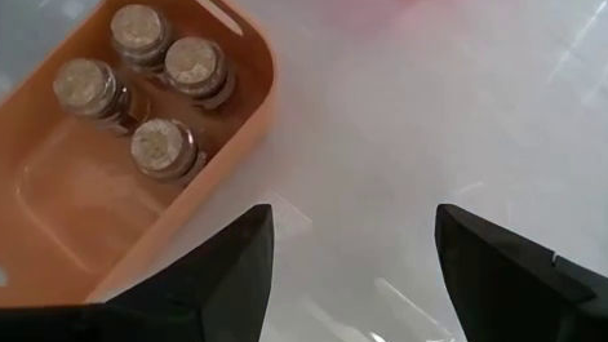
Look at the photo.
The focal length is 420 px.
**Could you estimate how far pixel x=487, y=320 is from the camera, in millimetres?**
Approximately 81 mm.

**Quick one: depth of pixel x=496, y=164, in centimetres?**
It's 29.5 cm away.

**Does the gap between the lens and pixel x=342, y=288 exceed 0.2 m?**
yes

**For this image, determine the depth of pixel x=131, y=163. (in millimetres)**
310 mm from the camera.

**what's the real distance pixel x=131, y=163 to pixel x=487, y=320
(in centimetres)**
It's about 28.2 cm.

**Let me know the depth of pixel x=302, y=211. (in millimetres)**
301 mm, roughly.

